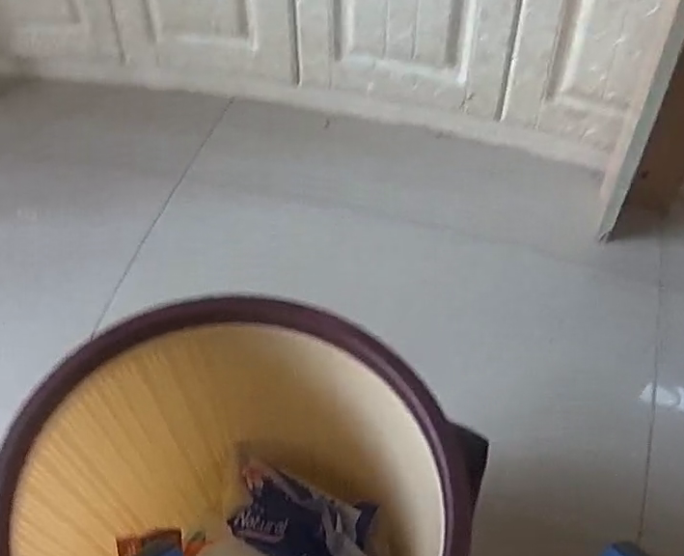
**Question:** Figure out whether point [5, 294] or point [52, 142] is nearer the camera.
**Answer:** point [5, 294]

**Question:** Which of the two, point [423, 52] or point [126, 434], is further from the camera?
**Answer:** point [423, 52]

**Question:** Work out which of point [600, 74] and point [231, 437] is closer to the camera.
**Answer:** point [231, 437]

